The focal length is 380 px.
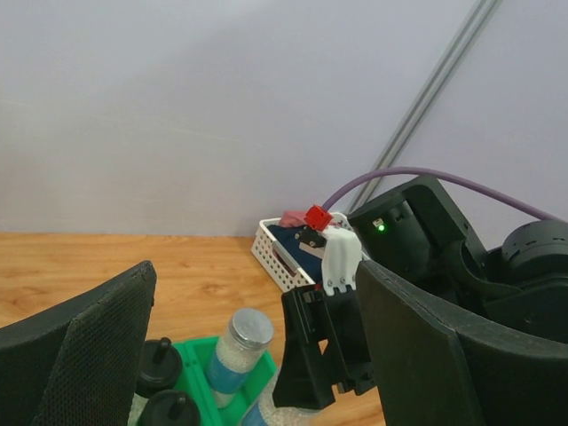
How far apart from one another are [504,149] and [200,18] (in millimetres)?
598

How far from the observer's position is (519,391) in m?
0.06

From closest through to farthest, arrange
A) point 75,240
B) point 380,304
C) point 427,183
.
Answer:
point 380,304, point 427,183, point 75,240

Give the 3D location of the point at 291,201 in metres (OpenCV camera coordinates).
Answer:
(0.016, -0.025, 0.896)

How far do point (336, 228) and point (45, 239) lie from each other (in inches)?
20.99

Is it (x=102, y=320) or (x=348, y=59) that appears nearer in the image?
(x=102, y=320)

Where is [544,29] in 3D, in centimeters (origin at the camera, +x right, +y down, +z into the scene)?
(46.1, -32.5, 70.6)

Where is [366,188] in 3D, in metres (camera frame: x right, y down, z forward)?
(0.206, -0.061, 0.976)

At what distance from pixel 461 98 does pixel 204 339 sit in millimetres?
698

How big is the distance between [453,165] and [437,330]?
0.81m

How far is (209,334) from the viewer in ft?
2.07

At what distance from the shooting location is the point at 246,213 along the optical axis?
851mm

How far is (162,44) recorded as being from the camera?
0.55 m

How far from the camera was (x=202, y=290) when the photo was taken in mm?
700

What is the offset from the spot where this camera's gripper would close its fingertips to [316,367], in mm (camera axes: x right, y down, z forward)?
(37, 112, 177)

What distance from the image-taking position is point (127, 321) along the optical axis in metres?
0.11

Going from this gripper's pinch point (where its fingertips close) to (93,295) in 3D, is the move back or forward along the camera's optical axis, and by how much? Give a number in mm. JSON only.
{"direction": "back", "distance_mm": 50}

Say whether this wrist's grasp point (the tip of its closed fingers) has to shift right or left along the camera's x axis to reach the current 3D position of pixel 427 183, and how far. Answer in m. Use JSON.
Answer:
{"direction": "right", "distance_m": 0.108}

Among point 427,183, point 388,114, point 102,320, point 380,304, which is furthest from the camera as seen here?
point 388,114

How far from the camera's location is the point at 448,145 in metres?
0.83

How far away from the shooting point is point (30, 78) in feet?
1.62

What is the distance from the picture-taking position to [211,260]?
0.78 m

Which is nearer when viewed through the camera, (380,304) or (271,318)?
(380,304)

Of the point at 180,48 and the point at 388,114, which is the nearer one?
the point at 180,48

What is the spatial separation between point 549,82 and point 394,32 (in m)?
0.28

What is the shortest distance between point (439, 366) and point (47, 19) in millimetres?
575

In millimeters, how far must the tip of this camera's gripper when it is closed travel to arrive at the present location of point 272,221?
695
